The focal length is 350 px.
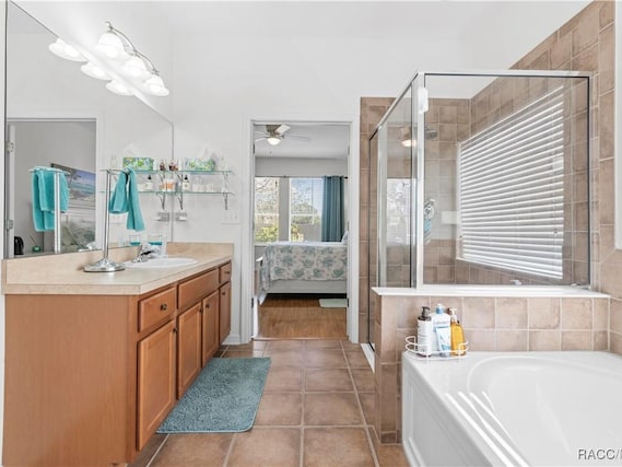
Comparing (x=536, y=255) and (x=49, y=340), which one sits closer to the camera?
(x=49, y=340)

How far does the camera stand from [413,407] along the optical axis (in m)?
1.58

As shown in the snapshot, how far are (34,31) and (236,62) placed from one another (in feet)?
6.01

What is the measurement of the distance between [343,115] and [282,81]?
0.65 m

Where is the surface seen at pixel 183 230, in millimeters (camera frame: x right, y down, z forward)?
(-1168, -30, 3180)

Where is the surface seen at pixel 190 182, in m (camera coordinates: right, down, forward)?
(-1.09, -0.46, 3.14)

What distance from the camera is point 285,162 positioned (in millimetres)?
7543

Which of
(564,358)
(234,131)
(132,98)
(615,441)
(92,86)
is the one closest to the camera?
(615,441)

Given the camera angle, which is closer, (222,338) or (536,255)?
(536,255)

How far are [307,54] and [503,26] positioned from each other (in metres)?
1.61

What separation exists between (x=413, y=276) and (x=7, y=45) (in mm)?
2156

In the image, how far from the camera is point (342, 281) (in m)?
5.10

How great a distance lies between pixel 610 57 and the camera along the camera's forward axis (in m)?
1.72

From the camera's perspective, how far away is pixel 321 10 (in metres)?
2.83

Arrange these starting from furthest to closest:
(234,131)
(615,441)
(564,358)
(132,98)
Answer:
1. (234,131)
2. (132,98)
3. (564,358)
4. (615,441)

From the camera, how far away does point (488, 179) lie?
241 centimetres

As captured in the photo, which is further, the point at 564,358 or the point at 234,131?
the point at 234,131

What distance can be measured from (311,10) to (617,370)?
3025 mm

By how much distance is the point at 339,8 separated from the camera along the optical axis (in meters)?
2.80

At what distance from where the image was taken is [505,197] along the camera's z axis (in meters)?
2.33

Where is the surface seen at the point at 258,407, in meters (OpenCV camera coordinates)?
(-0.31, 1.04, 2.08)

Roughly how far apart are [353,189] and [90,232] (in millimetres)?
2113

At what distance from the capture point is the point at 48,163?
170 cm
